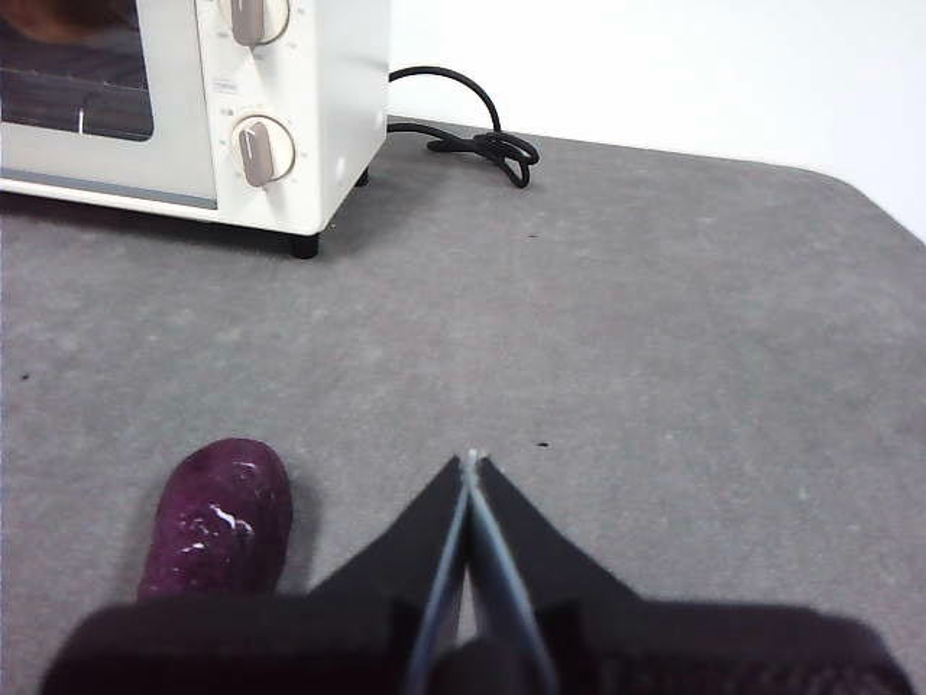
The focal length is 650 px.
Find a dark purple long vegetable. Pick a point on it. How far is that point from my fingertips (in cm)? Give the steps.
Where the fingertips would meet: at (473, 471), depth ≈ 13.4 cm
Dark purple long vegetable: at (219, 523), depth ≈ 20.4 cm
Forward = object depth - fingertip depth = 20.4 - 13.4 = 7.0 cm
Right of the fingertips ≈ -8.0 cm
Down from the fingertips ≈ 3.0 cm
Straight-line distance = sqrt(forward^2 + right^2 + down^2) = sqrt(7.0^2 + (-8.0)^2 + 3.0^2) = 11.0 cm
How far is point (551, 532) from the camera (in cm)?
9.7
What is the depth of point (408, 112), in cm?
75.5
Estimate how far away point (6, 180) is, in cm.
40.1
